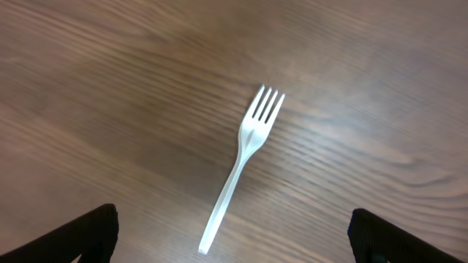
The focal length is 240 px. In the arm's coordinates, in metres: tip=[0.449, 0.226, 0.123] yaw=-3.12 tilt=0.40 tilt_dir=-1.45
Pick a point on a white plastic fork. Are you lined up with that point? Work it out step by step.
White plastic fork: pixel (256, 125)
Going straight down, the gripper lands at: (239, 159)
Offset right in the picture ≈ 0.016 m
Offset up in the picture ≈ 0.032 m
Picture right, in the arm's axes = (cos(yaw), sin(yaw)) = (cos(-3.12), sin(-3.12)) = (-1.000, -0.022)
Picture up, in the arm's axes = (-sin(yaw), cos(yaw)) = (0.022, -1.000)
Move = offset right * picture right + offset up * picture up = 0.016 * (-1.000, -0.022) + 0.032 * (0.022, -1.000) = (-0.015, -0.032) m
Target = tip + move = (0.449, 0.226) + (-0.015, -0.032) = (0.434, 0.194) m
Distance to move = sqrt((-0.015)^2 + (-0.032)^2) = 0.035 m
Lined up (within 0.02 m)? 0.035 >= 0.02, so no
